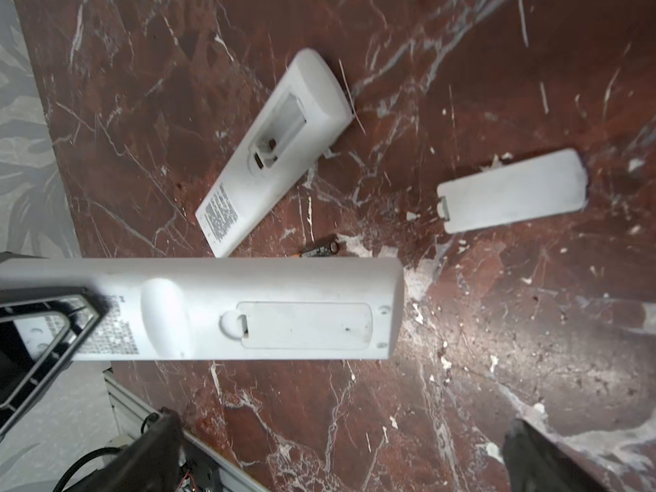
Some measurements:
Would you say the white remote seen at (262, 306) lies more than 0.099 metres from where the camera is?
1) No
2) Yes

2) Yes

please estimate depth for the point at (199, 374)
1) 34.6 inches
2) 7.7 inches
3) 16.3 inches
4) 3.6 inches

3) 16.3 inches

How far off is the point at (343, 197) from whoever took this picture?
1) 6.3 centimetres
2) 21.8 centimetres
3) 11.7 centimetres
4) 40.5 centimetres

2) 21.8 centimetres

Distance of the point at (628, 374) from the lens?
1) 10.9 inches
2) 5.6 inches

2) 5.6 inches

